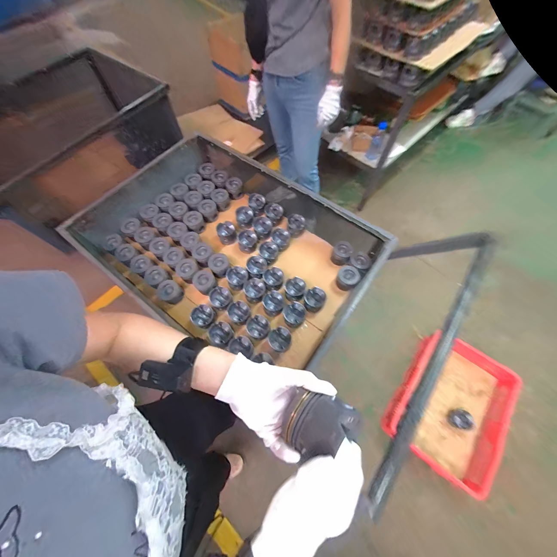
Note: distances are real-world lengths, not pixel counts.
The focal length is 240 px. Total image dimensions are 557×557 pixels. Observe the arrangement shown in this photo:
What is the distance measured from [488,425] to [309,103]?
178.6cm

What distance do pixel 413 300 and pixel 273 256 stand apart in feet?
2.190

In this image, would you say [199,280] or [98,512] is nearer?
[98,512]

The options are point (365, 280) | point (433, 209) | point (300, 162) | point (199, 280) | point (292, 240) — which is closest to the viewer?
point (365, 280)

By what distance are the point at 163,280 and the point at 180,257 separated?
13.6cm

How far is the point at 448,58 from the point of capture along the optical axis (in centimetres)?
107.0

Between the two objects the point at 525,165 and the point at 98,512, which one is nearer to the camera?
the point at 98,512

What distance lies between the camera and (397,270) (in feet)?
3.659

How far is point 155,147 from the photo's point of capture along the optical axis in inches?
69.11

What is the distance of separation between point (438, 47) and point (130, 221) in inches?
62.15

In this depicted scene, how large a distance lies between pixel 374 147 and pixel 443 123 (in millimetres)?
1160

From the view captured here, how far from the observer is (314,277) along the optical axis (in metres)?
1.093

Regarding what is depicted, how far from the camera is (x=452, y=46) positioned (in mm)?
1092

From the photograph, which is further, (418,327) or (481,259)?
(418,327)

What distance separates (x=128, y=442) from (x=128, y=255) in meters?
1.015

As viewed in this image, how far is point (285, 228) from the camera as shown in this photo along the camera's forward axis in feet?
3.733

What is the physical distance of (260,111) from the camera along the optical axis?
1331mm

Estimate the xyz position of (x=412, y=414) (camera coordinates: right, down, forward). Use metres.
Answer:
(0.273, 0.278, 0.492)

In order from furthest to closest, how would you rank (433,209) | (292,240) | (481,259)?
(433,209)
(292,240)
(481,259)

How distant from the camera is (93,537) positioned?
0.192 metres

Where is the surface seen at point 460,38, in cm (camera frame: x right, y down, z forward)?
(84.8, -111.7, 112.0)

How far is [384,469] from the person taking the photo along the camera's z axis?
0.455 metres

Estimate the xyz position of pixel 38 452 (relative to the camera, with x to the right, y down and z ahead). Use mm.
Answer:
(-174, 127, 175)
